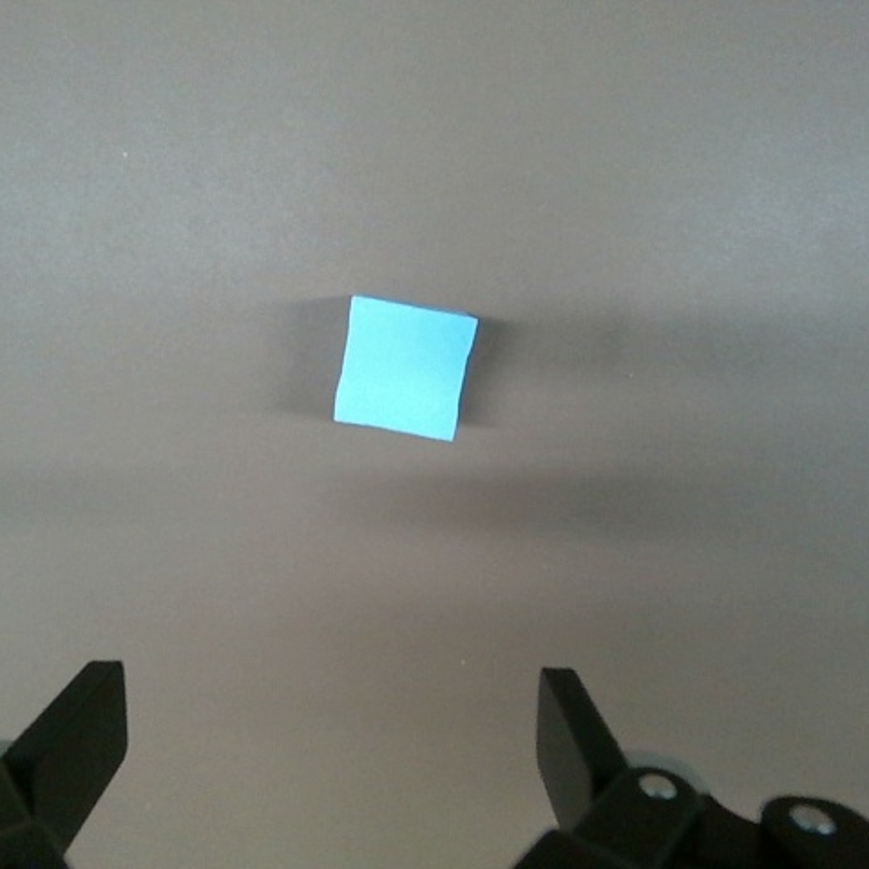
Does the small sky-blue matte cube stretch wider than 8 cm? no
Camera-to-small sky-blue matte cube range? 33.2 cm or so.
